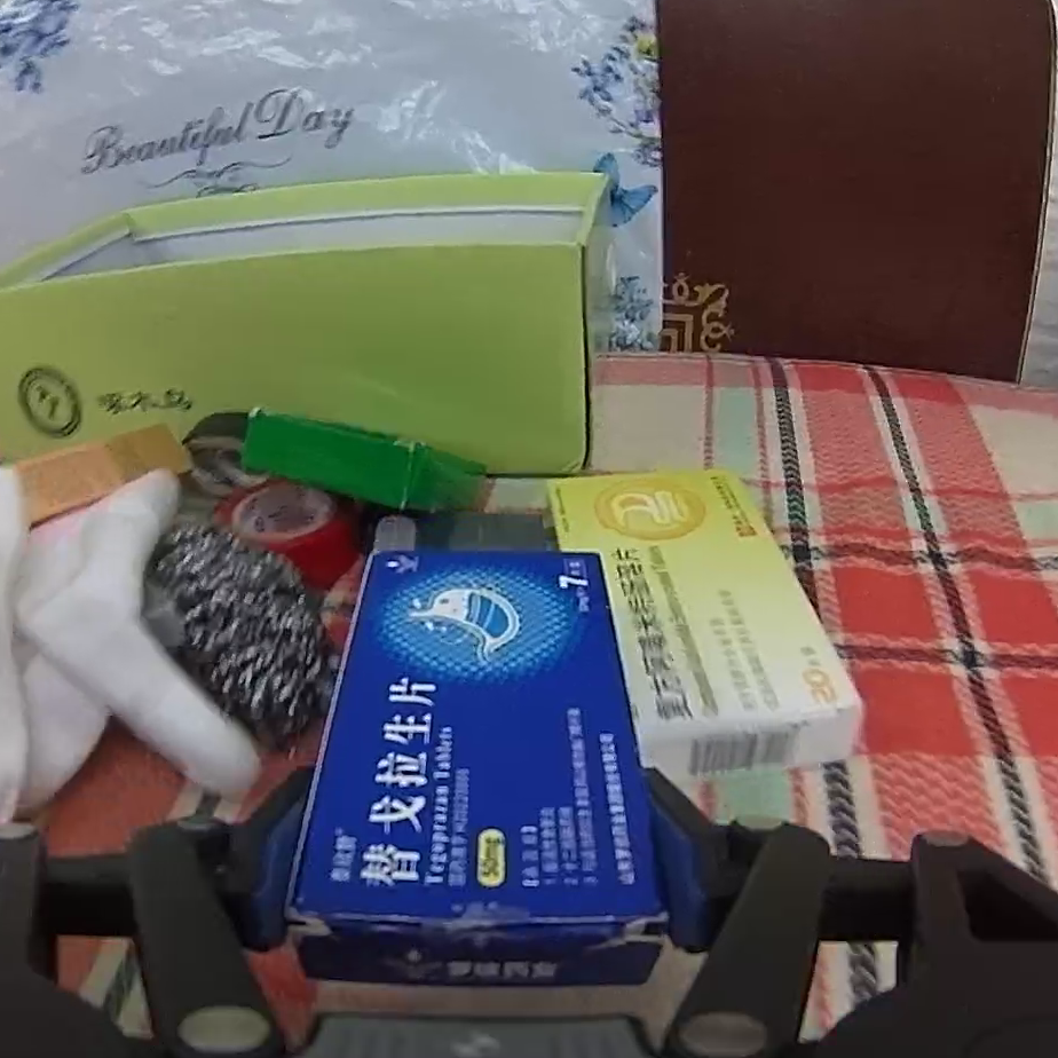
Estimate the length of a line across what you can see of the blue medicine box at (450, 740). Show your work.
True size: about 4.8 cm
Edge pixels: (324, 737), (638, 746)
Size in pixels = sqrt((638 - 324)^2 + (746 - 737)^2) = 314 px
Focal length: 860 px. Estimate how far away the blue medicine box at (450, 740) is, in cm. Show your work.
Depth = focal length * true size / size in pixels = 860 * 4.8 / 314 = 13.1 cm
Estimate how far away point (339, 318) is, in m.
0.289
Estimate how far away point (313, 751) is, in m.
0.215
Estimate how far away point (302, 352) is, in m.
0.300
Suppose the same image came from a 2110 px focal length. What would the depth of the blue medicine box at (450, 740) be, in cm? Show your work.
Depth = focal length * true size / size in pixels = 2110 * 4.8 / 314 = 32.3 cm
